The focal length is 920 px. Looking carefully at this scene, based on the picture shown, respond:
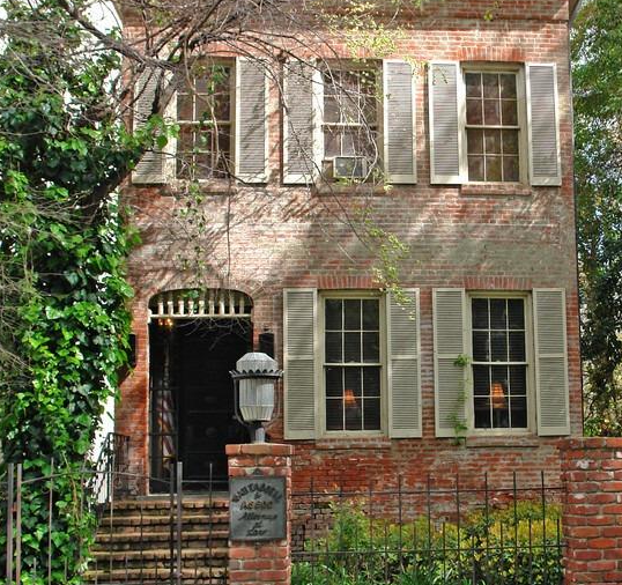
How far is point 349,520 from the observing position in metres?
8.03

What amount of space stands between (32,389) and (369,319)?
493 cm

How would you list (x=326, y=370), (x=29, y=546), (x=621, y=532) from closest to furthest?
(x=621, y=532) < (x=29, y=546) < (x=326, y=370)

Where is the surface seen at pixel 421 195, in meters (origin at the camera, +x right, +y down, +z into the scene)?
(1.51, -1.31, 12.61)

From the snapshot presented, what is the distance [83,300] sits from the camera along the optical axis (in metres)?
9.53

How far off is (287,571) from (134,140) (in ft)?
16.3

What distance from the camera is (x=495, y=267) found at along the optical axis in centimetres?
1248

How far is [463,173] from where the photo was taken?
41.7 feet

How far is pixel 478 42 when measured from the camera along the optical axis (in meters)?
13.1

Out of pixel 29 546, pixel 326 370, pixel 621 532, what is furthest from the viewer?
pixel 326 370

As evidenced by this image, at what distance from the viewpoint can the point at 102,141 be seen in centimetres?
959

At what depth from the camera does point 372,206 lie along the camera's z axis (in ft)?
41.2

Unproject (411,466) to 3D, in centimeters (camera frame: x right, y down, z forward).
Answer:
(132, 230, 1197)

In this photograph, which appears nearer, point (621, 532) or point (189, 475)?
point (621, 532)

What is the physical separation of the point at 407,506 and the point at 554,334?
318 centimetres

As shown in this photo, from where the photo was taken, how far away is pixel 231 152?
12788 mm

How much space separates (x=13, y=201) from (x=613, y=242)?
9489 millimetres

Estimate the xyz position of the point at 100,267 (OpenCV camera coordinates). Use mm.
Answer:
(-2181, -250, 9660)

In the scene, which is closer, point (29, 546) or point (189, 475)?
point (29, 546)

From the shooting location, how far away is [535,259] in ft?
41.1

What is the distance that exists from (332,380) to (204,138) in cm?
357

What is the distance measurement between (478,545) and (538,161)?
7234 millimetres

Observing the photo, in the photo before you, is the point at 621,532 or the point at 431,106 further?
the point at 431,106
